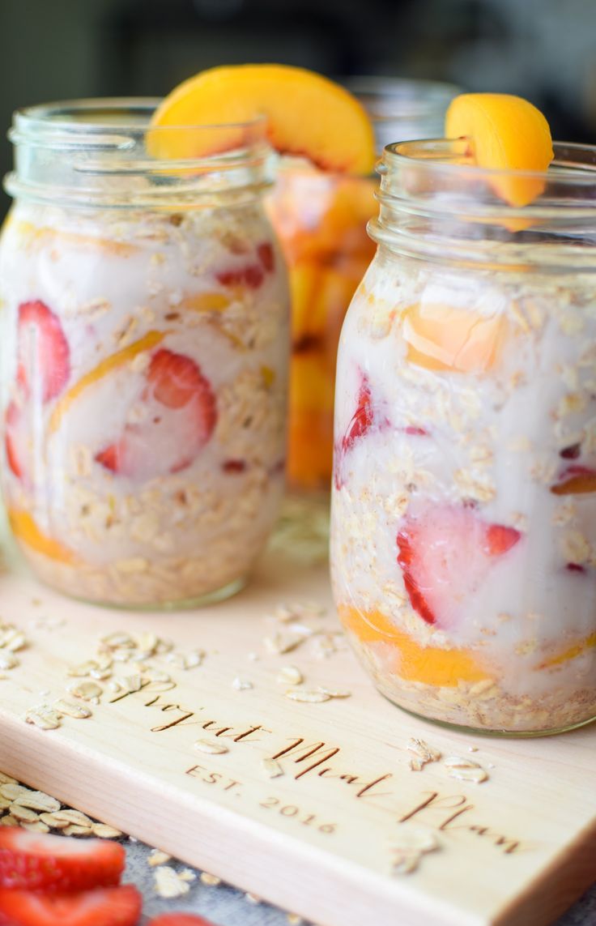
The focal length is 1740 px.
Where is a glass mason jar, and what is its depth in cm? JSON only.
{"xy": [335, 258], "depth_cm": 54.1}
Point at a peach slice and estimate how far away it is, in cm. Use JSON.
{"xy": [274, 99], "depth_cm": 47.4}
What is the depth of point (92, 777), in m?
0.42
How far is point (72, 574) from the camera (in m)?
0.48
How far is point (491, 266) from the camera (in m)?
0.40
